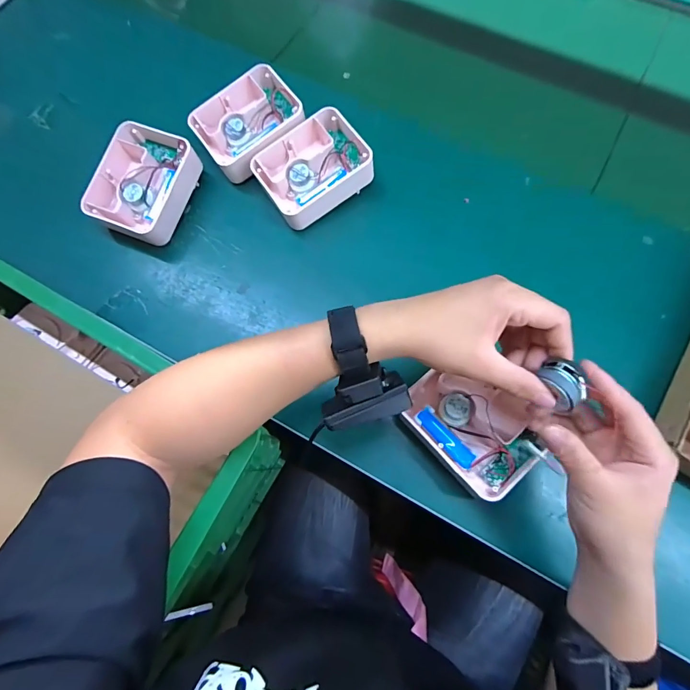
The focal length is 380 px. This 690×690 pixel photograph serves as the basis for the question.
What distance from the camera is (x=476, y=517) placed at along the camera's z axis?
385 mm

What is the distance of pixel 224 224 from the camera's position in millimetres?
488

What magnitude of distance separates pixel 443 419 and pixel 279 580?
32.5 cm

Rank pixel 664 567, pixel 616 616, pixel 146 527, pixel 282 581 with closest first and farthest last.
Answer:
pixel 146 527 < pixel 616 616 < pixel 664 567 < pixel 282 581

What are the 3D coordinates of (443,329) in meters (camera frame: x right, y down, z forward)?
(0.069, -0.011, 0.268)

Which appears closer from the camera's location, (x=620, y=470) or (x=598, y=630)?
(x=620, y=470)

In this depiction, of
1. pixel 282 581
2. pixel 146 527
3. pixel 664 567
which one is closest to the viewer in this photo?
pixel 146 527

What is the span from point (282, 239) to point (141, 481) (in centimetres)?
32.3

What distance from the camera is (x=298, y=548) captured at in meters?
0.522

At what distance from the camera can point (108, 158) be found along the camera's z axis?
46.3cm

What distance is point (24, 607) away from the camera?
188mm

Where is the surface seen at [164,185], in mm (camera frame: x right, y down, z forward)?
(-220, -194, 462)

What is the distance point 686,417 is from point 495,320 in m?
0.254

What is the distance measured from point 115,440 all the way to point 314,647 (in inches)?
8.54

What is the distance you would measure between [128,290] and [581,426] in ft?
1.647

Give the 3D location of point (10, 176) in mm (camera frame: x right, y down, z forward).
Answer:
(-493, -248, 560)

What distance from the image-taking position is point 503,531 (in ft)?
1.258

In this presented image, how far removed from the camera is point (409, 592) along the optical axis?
55.3 centimetres

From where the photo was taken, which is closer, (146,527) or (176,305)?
(146,527)

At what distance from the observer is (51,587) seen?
0.197m

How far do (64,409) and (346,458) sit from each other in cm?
35.8

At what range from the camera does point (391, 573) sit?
620 mm

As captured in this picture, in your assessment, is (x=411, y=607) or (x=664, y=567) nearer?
(x=664, y=567)
